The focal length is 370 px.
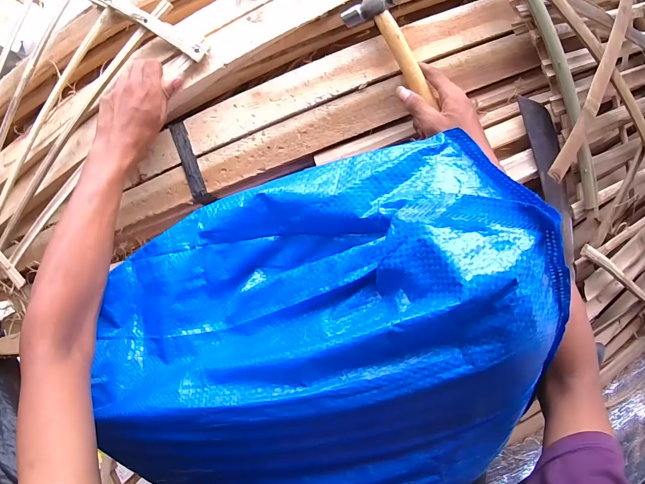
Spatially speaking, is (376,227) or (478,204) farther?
(376,227)

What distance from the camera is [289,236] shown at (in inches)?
12.29

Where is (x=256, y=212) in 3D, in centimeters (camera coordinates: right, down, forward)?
(-5.6, -2.5, 31.0)

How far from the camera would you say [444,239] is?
220 millimetres

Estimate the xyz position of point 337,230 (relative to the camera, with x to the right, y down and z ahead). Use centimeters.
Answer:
(1.1, -0.9, 28.3)

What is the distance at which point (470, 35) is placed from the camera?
37.5 cm

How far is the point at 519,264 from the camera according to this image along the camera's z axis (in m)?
0.21

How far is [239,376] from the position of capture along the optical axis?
0.26 metres

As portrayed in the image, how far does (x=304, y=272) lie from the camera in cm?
29.0

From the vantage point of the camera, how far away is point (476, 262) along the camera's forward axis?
0.691 feet

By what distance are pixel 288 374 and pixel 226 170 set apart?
0.28m

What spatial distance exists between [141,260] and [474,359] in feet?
1.08

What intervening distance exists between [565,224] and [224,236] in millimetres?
401

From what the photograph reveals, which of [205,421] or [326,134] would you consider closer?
[205,421]

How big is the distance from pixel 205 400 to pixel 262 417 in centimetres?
4.7

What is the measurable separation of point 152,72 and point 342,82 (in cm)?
22.4

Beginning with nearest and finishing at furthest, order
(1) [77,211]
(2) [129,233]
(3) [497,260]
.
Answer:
(3) [497,260] < (1) [77,211] < (2) [129,233]

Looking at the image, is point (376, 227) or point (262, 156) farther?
point (262, 156)

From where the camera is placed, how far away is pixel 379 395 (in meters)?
0.23

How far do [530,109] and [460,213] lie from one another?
0.26 m

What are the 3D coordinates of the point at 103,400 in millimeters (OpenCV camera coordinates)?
(-214, 171, 305)

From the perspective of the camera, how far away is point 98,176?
0.32 m

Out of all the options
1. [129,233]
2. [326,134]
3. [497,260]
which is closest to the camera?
[497,260]
